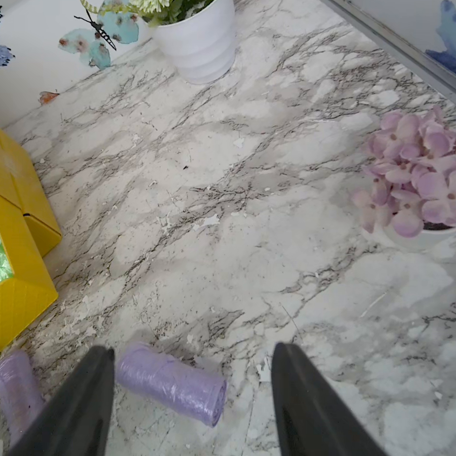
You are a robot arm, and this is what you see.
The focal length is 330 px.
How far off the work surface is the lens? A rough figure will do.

It's 338 millimetres up.

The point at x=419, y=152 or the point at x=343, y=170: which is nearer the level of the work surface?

It's the point at x=343, y=170.

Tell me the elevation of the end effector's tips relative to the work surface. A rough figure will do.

The tips are 237 millimetres up.

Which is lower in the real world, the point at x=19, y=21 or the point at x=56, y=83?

It's the point at x=56, y=83.

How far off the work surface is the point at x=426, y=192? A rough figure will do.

It's 100 millimetres up.

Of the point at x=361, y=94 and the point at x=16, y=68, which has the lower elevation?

The point at x=361, y=94 is lower.

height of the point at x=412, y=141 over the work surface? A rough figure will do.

It's 99 millimetres up.

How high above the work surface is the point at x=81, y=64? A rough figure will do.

It's 23 millimetres up.

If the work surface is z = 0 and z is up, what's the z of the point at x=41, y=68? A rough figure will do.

It's 55 millimetres up.

